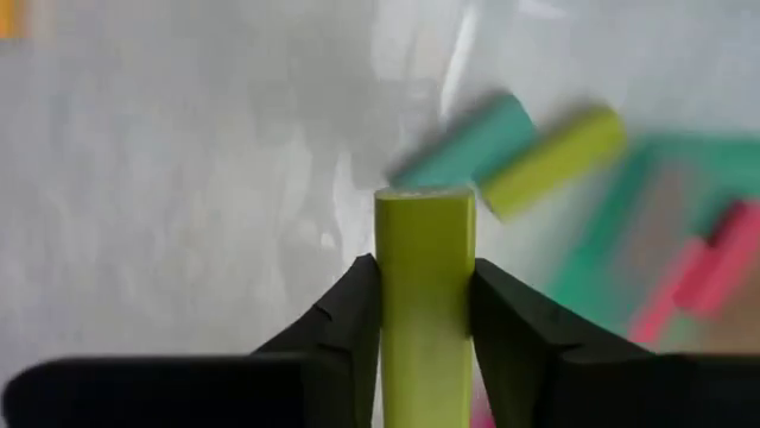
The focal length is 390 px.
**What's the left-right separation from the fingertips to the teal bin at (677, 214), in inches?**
right 6.7 inches

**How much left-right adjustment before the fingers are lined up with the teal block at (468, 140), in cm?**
right 3.5 centimeters

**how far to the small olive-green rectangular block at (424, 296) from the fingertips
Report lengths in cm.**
1.4 centimeters

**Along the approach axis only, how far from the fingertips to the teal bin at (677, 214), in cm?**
12.2 centimeters

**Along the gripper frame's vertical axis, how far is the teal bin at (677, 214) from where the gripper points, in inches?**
down 1.0 inches

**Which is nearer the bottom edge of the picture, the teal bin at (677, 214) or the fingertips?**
the fingertips

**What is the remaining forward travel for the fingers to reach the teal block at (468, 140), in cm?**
9.8 centimeters

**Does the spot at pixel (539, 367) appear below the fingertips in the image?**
yes

